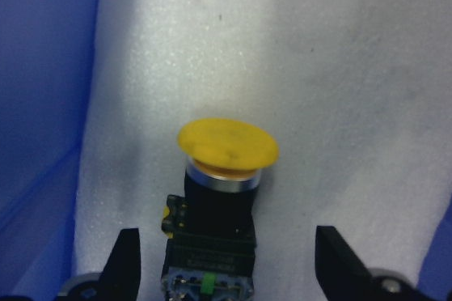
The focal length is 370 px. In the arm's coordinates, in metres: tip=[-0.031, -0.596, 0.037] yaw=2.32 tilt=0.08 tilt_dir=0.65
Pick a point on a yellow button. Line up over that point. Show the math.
Yellow button: at (221, 142)
Where the gripper would land: (226, 244)
Error right in the picture ≈ -0.002 m
Error up in the picture ≈ 0.047 m
Picture right, in the arm's axes = (cos(yaw), sin(yaw)) = (cos(2.32), sin(2.32)) = (-0.681, 0.732)
Picture up, in the arm's axes = (-sin(yaw), cos(yaw)) = (-0.732, -0.681)
Move = error right · picture right + error up · picture up = -0.002 · (-0.681, 0.732) + 0.047 · (-0.732, -0.681) = (-0.033, -0.033) m
New position = tip + move = (-0.031, -0.596) + (-0.033, -0.033) = (-0.064, -0.629) m
Length of the move = √((-0.033)² + (-0.033)²) = 0.047 m
Lined up before moving (within 0.02 m)? 0.047 ≥ 0.02, so no
